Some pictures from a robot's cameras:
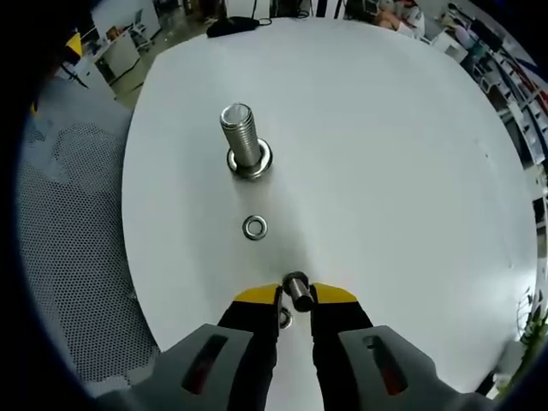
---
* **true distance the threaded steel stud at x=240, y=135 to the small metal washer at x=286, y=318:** 0.139 m
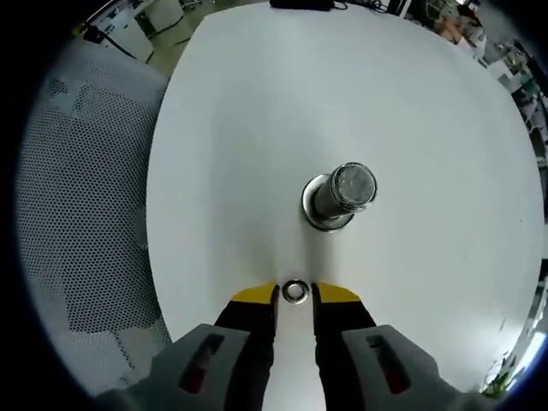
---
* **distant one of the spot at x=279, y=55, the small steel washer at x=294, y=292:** The spot at x=279, y=55
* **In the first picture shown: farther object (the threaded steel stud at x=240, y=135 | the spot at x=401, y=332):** The spot at x=401, y=332
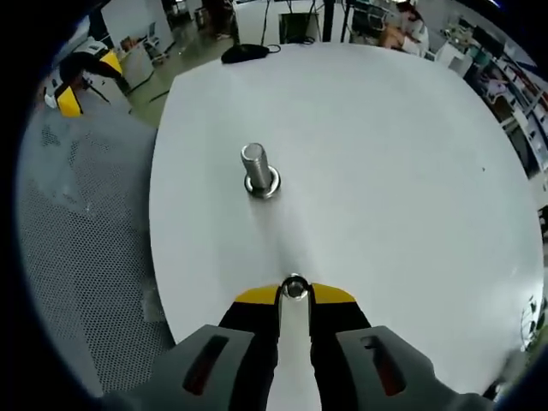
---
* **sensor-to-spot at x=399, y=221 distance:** 0.183 m
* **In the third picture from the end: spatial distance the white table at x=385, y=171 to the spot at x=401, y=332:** 0.170 m
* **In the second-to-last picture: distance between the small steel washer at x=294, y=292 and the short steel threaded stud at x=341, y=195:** 0.092 m
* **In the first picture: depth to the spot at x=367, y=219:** 0.149 m
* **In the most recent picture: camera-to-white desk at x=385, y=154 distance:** 0.215 m
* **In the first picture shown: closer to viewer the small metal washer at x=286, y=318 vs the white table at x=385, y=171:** The small metal washer
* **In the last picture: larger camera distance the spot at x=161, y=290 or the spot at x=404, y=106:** The spot at x=404, y=106
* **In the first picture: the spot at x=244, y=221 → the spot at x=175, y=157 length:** 0.105 m
